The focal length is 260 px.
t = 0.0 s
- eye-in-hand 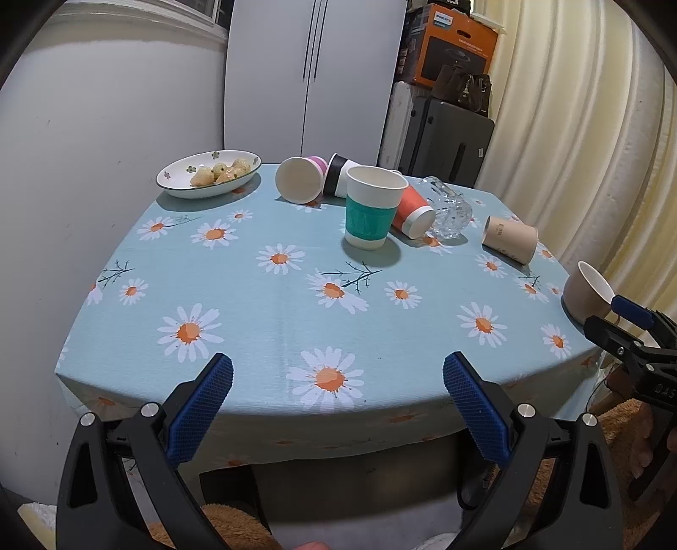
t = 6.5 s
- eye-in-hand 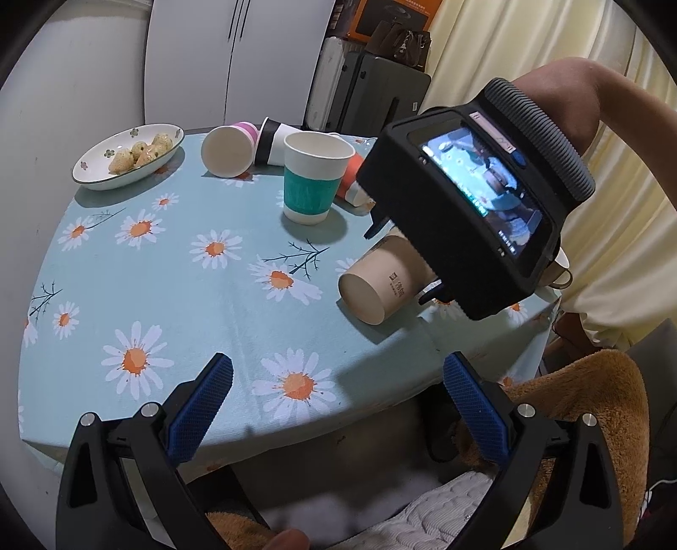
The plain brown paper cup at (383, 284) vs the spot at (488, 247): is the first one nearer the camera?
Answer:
No.
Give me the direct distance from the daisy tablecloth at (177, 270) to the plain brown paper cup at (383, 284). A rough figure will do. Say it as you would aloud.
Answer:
Nineteen centimetres.
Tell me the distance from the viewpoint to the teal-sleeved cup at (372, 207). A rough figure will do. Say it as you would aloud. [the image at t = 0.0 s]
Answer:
Twenty-nine centimetres.
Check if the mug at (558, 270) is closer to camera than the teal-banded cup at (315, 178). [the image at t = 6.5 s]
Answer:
No.
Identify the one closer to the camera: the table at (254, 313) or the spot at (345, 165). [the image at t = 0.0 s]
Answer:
The table at (254, 313).
